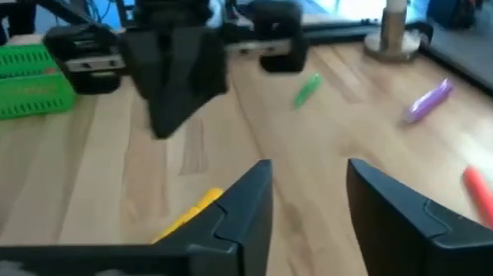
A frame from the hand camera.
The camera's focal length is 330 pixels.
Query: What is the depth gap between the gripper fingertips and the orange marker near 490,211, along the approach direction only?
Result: about 6.0 inches
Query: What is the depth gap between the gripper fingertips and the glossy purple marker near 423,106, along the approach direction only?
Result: about 12.2 inches
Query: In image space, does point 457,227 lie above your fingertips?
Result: no
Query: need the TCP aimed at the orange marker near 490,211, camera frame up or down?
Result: down
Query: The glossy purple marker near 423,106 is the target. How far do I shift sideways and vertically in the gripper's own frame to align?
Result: 6.7 inches to the right / 3.0 inches down
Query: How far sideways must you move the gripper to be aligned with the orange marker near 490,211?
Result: 7.0 inches to the right
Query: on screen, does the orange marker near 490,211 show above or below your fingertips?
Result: below
